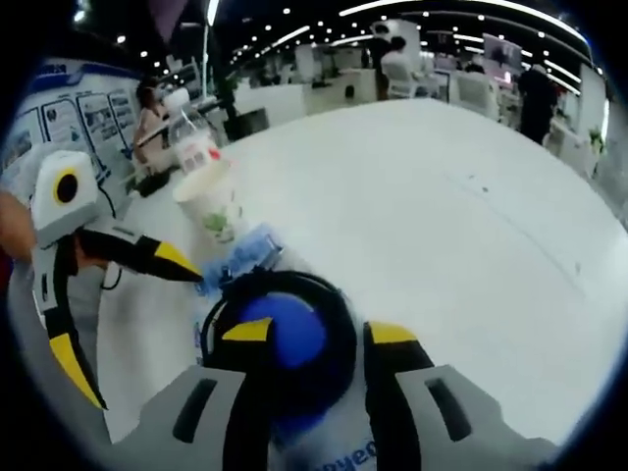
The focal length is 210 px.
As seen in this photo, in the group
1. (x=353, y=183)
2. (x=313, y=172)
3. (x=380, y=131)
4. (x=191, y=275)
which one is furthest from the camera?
(x=380, y=131)

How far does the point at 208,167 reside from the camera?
197 mm

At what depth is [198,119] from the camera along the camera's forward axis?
0.646ft

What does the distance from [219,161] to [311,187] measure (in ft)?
0.41

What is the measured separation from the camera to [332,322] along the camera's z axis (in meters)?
0.13

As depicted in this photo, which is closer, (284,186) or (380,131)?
(284,186)

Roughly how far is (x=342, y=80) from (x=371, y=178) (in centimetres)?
467.0

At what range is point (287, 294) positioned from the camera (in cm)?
15.3

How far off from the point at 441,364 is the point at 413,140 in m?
0.39

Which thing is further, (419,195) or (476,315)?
(419,195)

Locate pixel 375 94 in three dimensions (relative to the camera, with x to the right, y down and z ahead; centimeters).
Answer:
(108.2, -260.5, 323.8)

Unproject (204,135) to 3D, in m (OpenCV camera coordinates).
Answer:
(-0.137, -0.116, 0.206)

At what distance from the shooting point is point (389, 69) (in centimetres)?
196.3

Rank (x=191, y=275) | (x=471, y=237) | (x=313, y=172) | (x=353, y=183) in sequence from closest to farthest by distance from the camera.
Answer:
(x=191, y=275), (x=471, y=237), (x=353, y=183), (x=313, y=172)

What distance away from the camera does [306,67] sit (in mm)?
3538

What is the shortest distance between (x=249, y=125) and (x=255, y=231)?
1.84 meters

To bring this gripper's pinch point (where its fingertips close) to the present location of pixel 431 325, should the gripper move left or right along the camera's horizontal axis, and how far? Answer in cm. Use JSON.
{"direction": "right", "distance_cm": 7.4}

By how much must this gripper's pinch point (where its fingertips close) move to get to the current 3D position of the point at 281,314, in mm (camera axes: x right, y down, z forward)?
(-39, 5, 15)

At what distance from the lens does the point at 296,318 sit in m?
0.14

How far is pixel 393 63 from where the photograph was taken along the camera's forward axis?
1833mm

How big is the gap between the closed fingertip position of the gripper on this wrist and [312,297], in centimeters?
2.6

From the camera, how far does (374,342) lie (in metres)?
0.07

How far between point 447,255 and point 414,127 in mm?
384

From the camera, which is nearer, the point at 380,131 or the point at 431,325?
the point at 431,325

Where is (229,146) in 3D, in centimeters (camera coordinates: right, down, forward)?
(-23.9, -22.8, 49.0)

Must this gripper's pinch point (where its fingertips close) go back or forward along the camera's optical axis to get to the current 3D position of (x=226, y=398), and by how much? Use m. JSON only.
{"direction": "back", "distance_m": 0.083}

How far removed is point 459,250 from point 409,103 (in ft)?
2.32
